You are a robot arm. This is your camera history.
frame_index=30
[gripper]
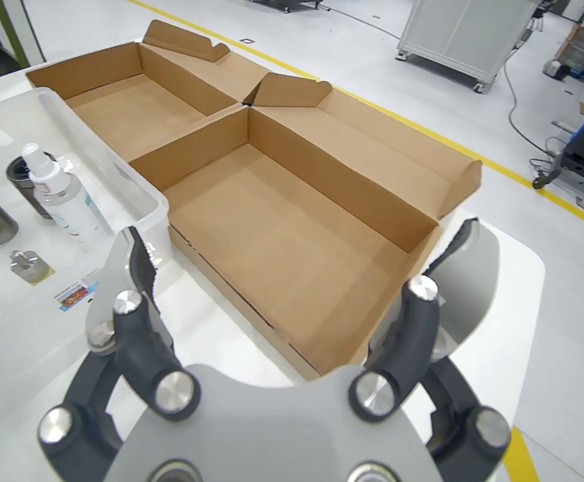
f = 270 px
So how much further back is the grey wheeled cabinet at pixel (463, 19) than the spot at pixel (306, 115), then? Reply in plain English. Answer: Compared with the spot at pixel (306, 115), the grey wheeled cabinet at pixel (463, 19) is farther from the lens by 163.9cm.
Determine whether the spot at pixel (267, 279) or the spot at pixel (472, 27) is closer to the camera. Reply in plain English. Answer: Measured from the camera, the closer of the spot at pixel (267, 279) and the spot at pixel (472, 27) is the spot at pixel (267, 279).
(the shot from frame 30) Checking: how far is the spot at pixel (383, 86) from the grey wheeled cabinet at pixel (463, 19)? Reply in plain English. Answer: As the crow flies, the spot at pixel (383, 86) to the grey wheeled cabinet at pixel (463, 19) is 105.5cm.
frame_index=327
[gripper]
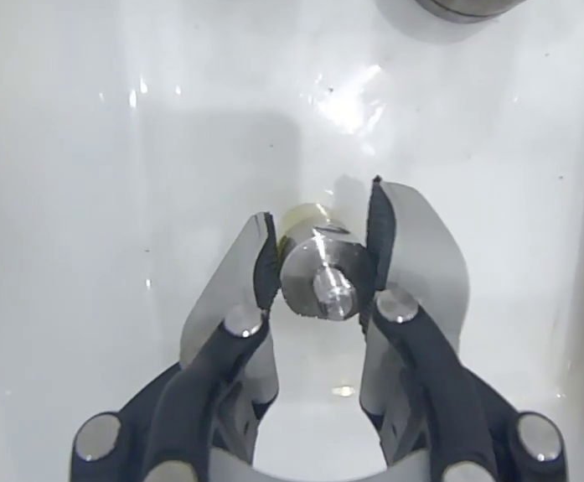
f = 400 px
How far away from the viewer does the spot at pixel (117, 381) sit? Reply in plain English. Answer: The camera is separated from the spot at pixel (117, 381) by 16.8cm.
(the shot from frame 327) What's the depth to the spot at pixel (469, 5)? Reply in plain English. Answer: The picture puts the spot at pixel (469, 5) at a depth of 10.6cm.
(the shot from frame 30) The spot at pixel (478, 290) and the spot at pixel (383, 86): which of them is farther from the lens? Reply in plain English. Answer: Of the spot at pixel (478, 290) and the spot at pixel (383, 86), the more remote from the camera is the spot at pixel (383, 86).
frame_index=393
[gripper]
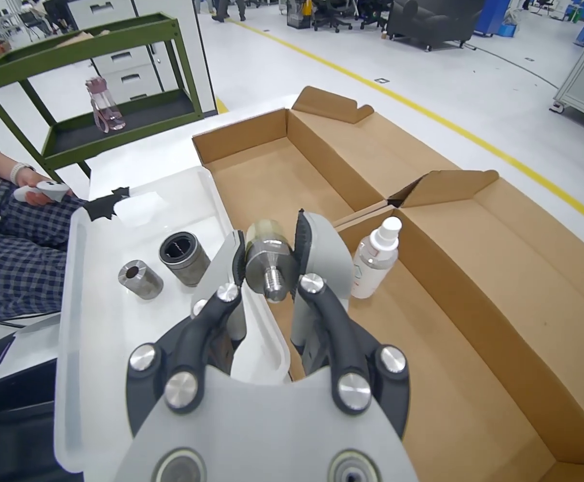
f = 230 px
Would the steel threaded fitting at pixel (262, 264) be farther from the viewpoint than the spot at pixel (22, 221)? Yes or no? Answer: No
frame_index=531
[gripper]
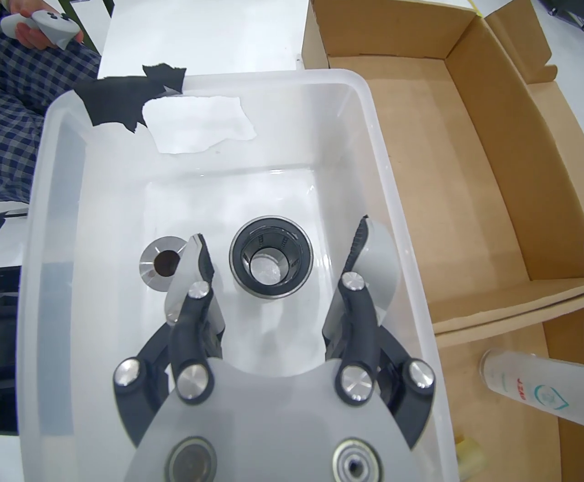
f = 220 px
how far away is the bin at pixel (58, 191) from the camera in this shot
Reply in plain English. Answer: The distance between the camera and the bin at pixel (58, 191) comes out to 11.6cm.
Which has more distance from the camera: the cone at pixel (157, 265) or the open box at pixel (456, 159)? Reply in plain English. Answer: Given the open box at pixel (456, 159) and the cone at pixel (157, 265), the farther one from the lens is the open box.
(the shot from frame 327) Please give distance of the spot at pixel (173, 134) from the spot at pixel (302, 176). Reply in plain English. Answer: The distance separating the spot at pixel (173, 134) and the spot at pixel (302, 176) is roughly 4.6cm.
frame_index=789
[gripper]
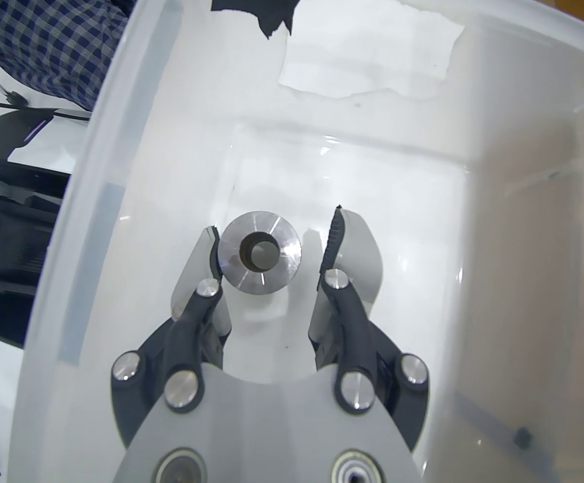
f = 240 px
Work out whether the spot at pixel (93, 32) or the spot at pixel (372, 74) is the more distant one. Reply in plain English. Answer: As for the spot at pixel (93, 32) and the spot at pixel (372, 74), the farther away is the spot at pixel (93, 32).
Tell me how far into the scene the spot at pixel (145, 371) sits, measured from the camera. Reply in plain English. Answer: In this image, the depth of the spot at pixel (145, 371) is roughly 6.6cm.
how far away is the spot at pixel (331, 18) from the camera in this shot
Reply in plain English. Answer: The estimated depth of the spot at pixel (331, 18) from the camera is 8.5cm.
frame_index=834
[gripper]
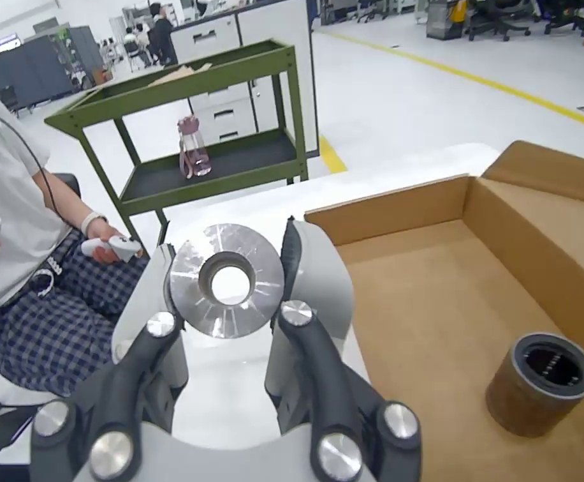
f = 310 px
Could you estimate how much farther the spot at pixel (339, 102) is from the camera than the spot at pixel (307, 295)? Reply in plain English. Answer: The distance from the camera to the spot at pixel (339, 102) exceeds that to the spot at pixel (307, 295) by 266.2cm.
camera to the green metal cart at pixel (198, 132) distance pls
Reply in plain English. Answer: As far as I can tell, the green metal cart at pixel (198, 132) is 109.2cm from the camera.
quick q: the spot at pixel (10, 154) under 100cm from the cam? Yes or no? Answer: Yes
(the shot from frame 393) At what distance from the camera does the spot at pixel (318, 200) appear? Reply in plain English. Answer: From where the picture was taken, the spot at pixel (318, 200) is about 41.3cm away.
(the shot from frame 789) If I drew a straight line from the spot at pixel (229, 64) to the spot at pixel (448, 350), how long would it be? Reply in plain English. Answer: Straight-line distance, the spot at pixel (229, 64) to the spot at pixel (448, 350): 21.5cm.
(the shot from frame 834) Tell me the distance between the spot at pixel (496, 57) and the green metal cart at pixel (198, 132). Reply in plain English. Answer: From the spot at pixel (496, 57) to the green metal cart at pixel (198, 132) it is 323.0cm.
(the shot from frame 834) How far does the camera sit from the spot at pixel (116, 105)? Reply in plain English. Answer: In camera coordinates, the spot at pixel (116, 105) has a depth of 78.4cm.
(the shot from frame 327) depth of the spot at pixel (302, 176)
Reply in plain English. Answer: Measured from the camera, the spot at pixel (302, 176) is 14.3cm away.
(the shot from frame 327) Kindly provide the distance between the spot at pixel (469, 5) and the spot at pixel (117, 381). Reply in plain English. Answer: The 3D distance between the spot at pixel (469, 5) and the spot at pixel (117, 381) comes to 18.3cm.
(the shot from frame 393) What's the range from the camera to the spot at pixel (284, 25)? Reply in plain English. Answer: The spot at pixel (284, 25) appears at a camera distance of 367.0cm.
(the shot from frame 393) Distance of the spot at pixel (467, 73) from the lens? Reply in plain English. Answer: The estimated depth of the spot at pixel (467, 73) from the camera is 237.8cm.
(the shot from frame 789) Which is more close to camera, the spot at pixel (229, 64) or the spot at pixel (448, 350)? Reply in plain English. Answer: Comparing how far the spot at pixel (229, 64) and the spot at pixel (448, 350) are from the camera, the nearer is the spot at pixel (229, 64).
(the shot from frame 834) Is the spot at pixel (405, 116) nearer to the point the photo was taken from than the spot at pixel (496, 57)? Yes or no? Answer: Yes
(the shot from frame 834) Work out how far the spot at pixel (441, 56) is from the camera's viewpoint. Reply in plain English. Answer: Relative to the camera, the spot at pixel (441, 56) sits at a depth of 333.6cm.
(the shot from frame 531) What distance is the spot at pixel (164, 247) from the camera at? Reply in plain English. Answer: The distance between the camera and the spot at pixel (164, 247) comes out to 15.0cm.
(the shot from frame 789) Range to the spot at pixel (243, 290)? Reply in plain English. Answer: The spot at pixel (243, 290) appears at a camera distance of 10.1cm.
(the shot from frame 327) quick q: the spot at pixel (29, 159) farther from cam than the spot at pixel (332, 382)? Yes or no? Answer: No
